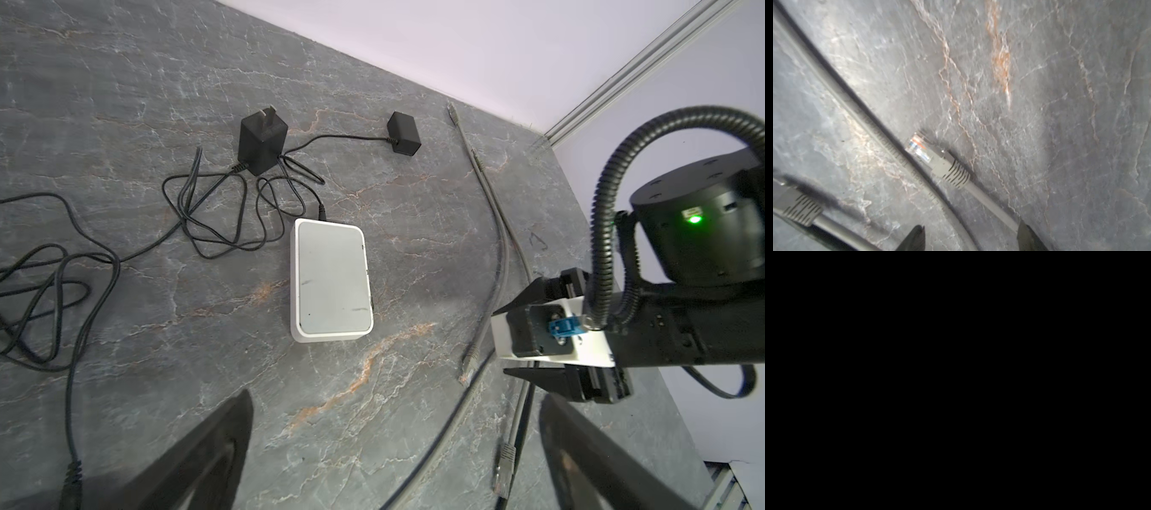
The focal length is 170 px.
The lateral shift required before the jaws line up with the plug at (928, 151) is 2.5 cm to the left.
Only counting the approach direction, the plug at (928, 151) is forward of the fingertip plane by 2.9 cm.
